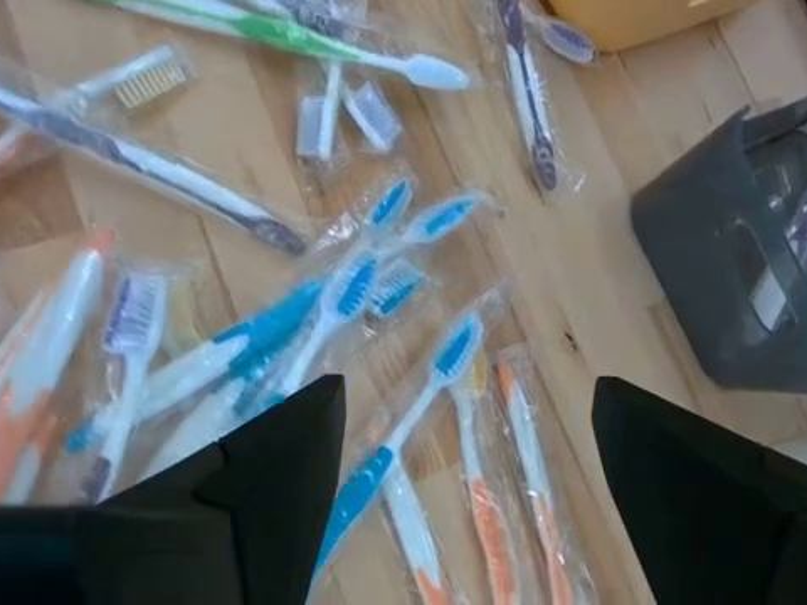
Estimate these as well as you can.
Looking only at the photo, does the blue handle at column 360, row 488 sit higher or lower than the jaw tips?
lower

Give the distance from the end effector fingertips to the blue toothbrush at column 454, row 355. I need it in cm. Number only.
11.6

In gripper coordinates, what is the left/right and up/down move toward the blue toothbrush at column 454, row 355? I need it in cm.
right 0.4 and down 4.3

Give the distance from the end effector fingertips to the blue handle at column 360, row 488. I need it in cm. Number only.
11.8

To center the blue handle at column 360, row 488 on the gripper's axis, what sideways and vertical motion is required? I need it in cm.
left 3.3 and down 8.4

